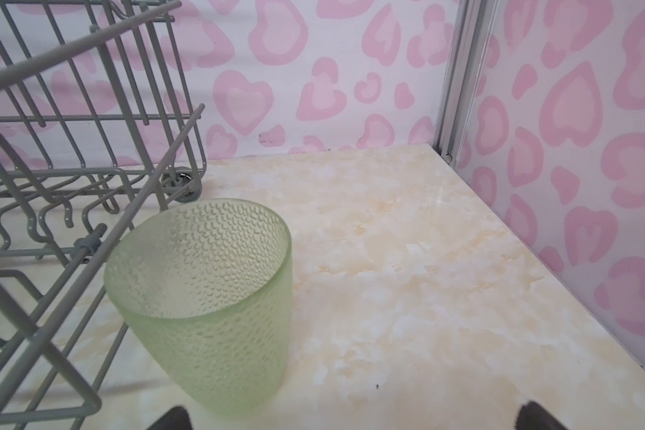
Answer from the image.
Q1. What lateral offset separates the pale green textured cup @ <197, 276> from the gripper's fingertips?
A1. 8.5 centimetres to the left, more or less.

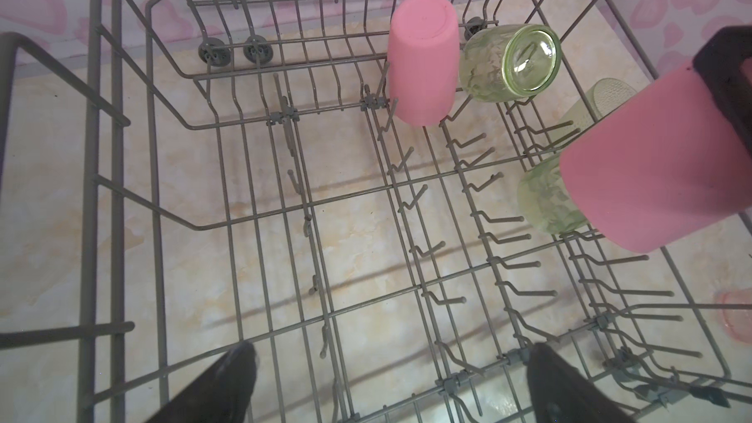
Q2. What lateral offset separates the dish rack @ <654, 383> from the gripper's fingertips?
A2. 26.0 centimetres to the right, more or less.

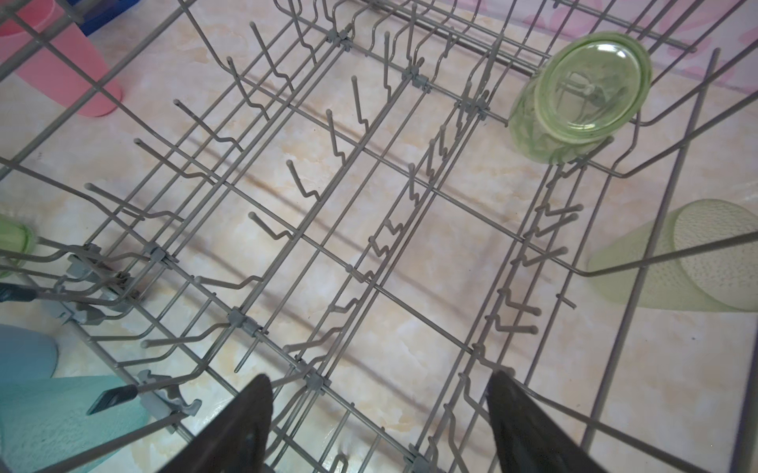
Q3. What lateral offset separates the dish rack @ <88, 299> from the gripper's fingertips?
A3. 22.9 centimetres to the left, more or less.

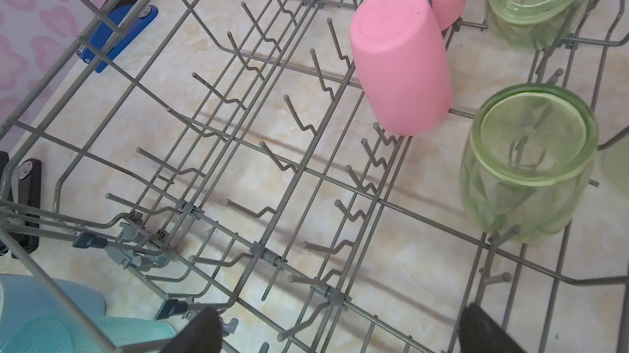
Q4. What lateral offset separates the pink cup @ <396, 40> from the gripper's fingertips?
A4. 4.3 centimetres to the right, more or less.

